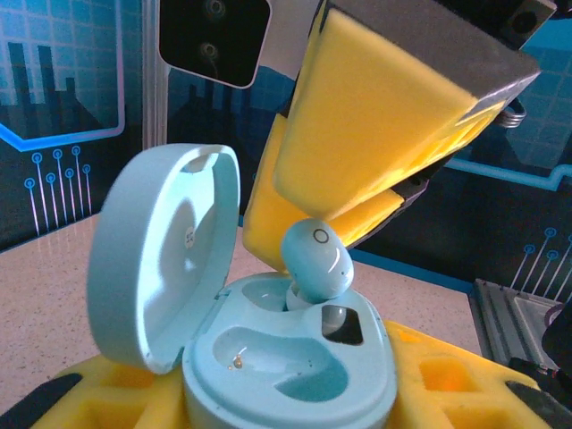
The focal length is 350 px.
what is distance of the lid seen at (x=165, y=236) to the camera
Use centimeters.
7

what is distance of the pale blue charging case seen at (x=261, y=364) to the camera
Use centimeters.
7

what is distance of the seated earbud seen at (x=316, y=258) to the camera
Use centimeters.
8

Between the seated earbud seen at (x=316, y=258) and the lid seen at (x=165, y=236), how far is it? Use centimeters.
3

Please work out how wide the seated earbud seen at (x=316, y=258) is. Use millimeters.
15

